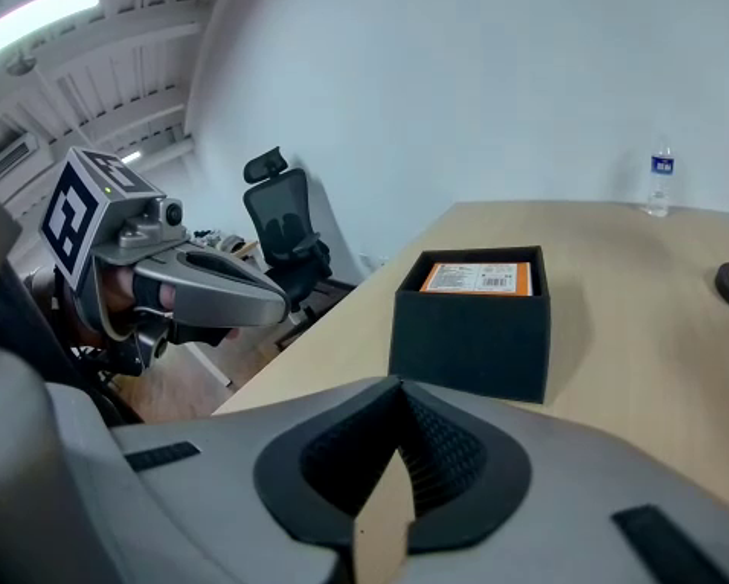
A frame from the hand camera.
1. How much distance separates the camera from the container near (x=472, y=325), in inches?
10
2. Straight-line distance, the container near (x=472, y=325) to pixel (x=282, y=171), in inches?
64
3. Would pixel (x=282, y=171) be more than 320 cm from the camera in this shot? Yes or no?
No
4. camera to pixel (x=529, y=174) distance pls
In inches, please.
22
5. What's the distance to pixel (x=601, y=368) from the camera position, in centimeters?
19
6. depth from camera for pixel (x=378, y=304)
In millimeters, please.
473
